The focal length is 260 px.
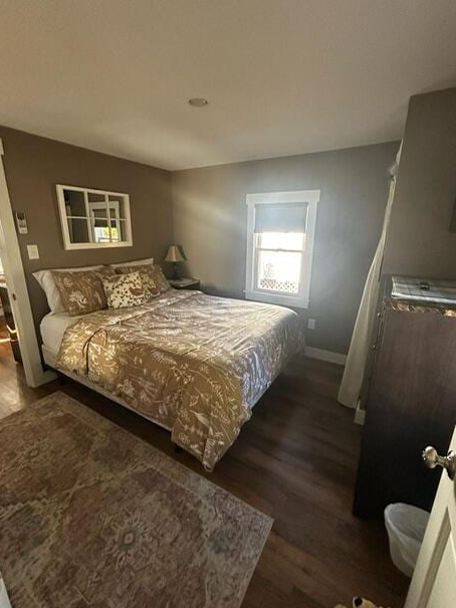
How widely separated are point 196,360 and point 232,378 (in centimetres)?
26

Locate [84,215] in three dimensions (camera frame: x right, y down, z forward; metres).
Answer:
(-1.61, -1.00, 2.90)

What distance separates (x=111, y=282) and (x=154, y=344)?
1.20 metres

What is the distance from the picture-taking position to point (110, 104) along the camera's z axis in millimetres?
1784

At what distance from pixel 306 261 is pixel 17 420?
10.4ft

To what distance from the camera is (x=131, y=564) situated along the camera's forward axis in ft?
4.05

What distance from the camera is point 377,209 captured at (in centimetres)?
254

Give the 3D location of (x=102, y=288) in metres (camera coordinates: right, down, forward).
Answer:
(-1.30, -0.16, 2.70)

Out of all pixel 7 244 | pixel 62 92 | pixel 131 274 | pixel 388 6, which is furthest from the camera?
pixel 131 274

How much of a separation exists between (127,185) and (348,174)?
2611 mm

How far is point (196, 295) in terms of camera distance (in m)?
3.22

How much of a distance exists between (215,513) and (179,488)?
0.86ft

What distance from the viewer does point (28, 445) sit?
6.21ft

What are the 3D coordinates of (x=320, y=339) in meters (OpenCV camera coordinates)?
(1.14, 0.42, 3.14)

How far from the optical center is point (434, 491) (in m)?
1.23

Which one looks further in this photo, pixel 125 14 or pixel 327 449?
pixel 327 449

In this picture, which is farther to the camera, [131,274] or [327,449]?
[131,274]

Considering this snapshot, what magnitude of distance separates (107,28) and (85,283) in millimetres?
2000

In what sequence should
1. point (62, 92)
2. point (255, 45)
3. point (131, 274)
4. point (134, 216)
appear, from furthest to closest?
1. point (134, 216)
2. point (131, 274)
3. point (62, 92)
4. point (255, 45)

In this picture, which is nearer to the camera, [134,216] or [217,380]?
[217,380]

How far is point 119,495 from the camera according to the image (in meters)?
1.55

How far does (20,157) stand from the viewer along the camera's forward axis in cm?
230

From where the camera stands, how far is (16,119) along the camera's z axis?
203 cm
